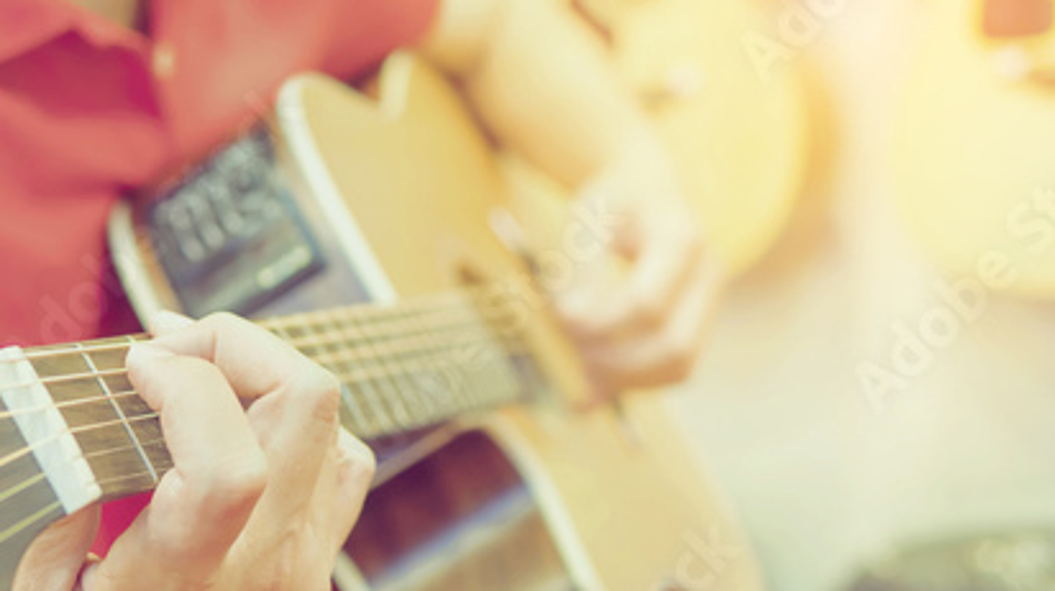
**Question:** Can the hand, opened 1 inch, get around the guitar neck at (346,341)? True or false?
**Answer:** False.

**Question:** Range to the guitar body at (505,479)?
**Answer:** 30.9 inches.

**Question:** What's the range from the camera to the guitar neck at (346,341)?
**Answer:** 26.3 inches.

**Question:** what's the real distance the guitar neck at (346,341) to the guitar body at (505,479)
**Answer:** 5.8 inches.

